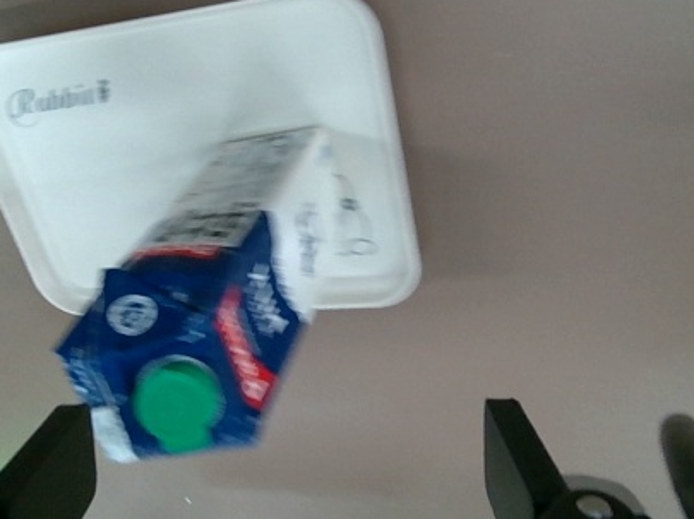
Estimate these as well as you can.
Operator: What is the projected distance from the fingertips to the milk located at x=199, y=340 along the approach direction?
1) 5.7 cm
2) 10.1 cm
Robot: 2
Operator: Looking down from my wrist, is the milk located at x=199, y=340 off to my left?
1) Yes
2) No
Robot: 1
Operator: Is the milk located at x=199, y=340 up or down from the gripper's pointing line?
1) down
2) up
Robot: 1
